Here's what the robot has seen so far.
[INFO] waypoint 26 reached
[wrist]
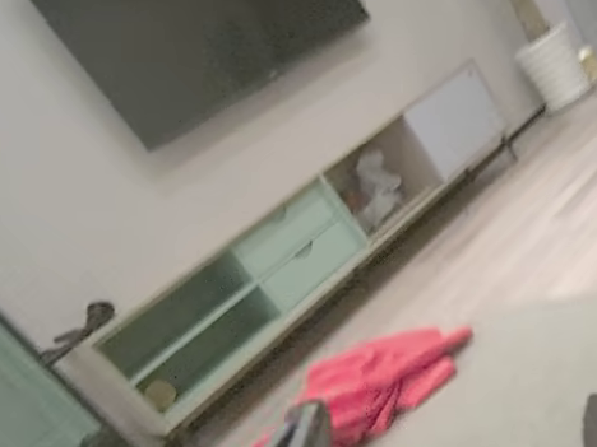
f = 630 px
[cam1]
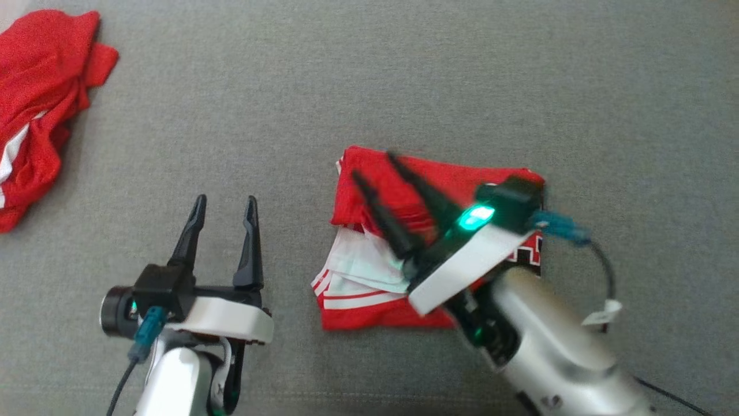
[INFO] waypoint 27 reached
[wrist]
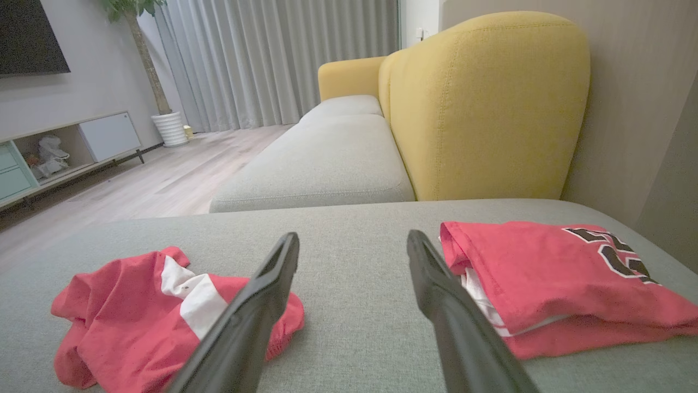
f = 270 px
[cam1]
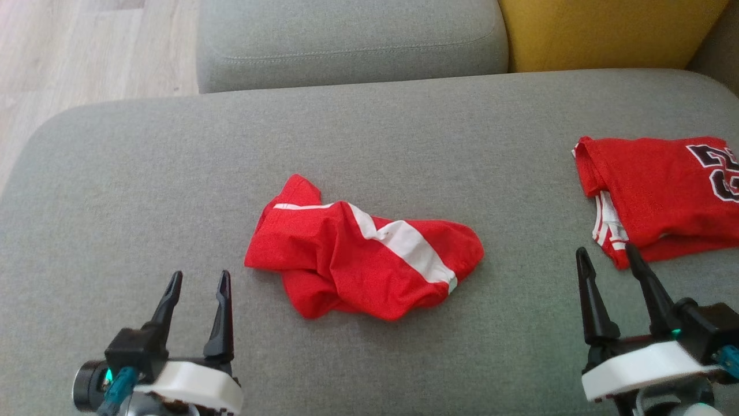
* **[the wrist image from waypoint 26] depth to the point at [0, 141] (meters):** 2.42
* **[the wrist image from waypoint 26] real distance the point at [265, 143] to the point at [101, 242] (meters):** 0.77
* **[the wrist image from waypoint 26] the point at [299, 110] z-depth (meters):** 2.92
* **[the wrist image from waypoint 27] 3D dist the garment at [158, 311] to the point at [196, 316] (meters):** 0.05
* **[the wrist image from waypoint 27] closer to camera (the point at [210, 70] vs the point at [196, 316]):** point at [196, 316]
